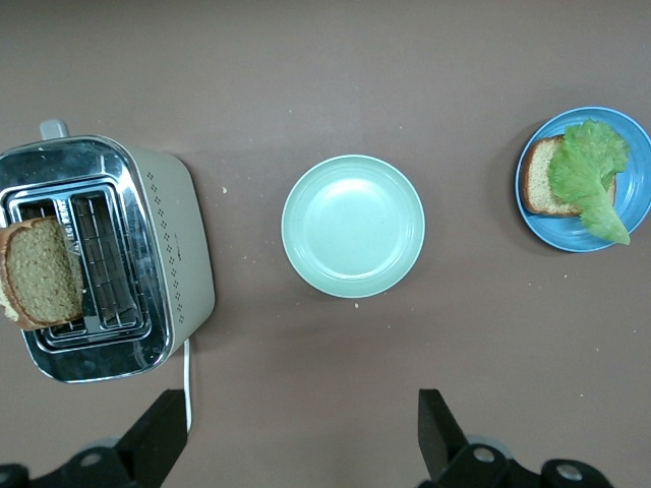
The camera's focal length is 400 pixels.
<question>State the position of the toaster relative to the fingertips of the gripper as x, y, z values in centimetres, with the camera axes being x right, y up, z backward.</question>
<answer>(-19.0, 10.7, -21.9)</answer>
